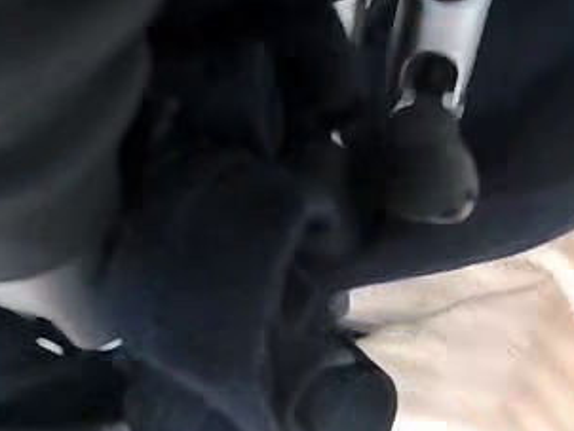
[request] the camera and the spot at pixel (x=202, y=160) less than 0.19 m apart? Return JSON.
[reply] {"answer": true}
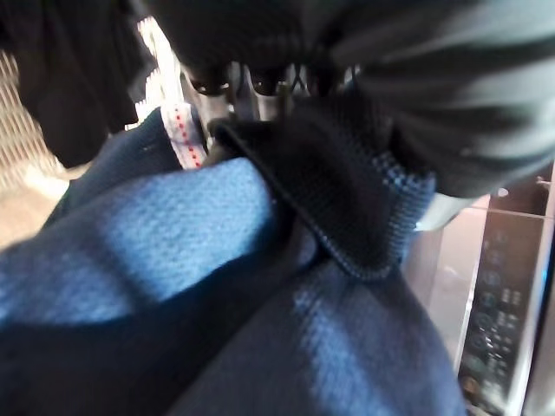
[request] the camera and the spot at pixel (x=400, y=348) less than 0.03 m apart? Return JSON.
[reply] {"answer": false}
